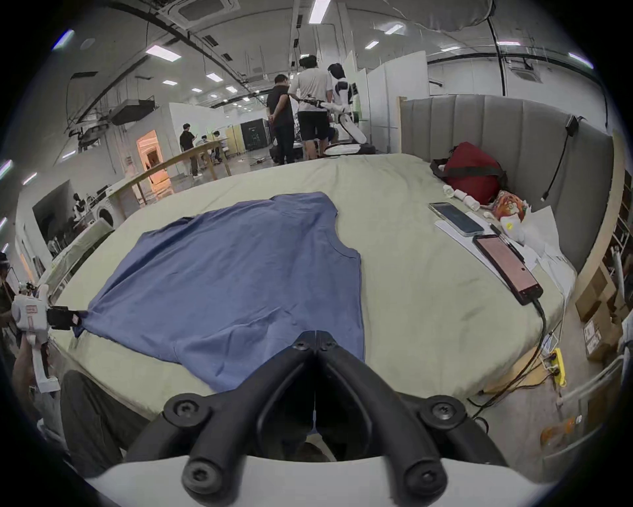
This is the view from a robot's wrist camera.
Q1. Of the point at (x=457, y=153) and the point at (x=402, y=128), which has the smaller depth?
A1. point at (x=457, y=153)

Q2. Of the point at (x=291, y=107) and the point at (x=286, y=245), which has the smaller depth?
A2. point at (x=286, y=245)

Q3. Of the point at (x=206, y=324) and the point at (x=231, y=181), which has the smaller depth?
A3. point at (x=206, y=324)

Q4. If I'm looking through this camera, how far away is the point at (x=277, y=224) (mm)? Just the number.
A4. 367

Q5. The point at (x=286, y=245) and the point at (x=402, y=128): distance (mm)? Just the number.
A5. 1092

